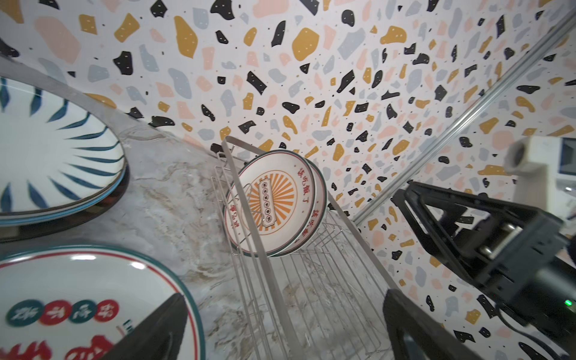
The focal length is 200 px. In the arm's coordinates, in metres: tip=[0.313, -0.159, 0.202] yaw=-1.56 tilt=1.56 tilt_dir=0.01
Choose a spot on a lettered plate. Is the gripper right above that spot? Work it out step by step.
Lettered plate: pixel (79, 294)
Spot straight below the gripper: below the image
Error right in the image ≈ -0.105 m
Error up in the image ≈ 0.063 m
Image right, in the arm's axes = (cos(yaw), sin(yaw)) = (cos(-1.56), sin(-1.56)) = (0.011, -1.000)
Image up, in the arm's axes = (-sin(yaw), cos(yaw)) = (1.000, 0.011)
Move = error right · image right + error up · image up = -0.105 · (0.011, -1.000) + 0.063 · (1.000, 0.011) = (0.062, 0.106) m
Goal = tip + move = (0.313, -0.159) + (0.062, 0.106) = (0.375, -0.053) m
Distance to move = √(0.062² + 0.106²) = 0.123 m
Lined up (within 0.02 m)? 0.123 ≥ 0.02, so no
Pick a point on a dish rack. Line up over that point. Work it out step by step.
Dish rack: pixel (313, 294)
Spot straight below the gripper: below the image
Error right in the image ≈ 0.210 m
Error up in the image ≈ 0.211 m
Image right, in the arm's axes = (cos(yaw), sin(yaw)) = (cos(-1.56), sin(-1.56)) = (0.011, -1.000)
Image up, in the arm's axes = (-sin(yaw), cos(yaw)) = (1.000, 0.011)
Move = error right · image right + error up · image up = 0.210 · (0.011, -1.000) + 0.211 · (1.000, 0.011) = (0.213, -0.208) m
Goal = tip + move = (0.313, -0.159) + (0.213, -0.208) = (0.526, -0.367) m
Distance to move = √(0.213² + (-0.208)²) = 0.298 m
Lined up before moving (within 0.02 m)? 0.298 ≥ 0.02, so no
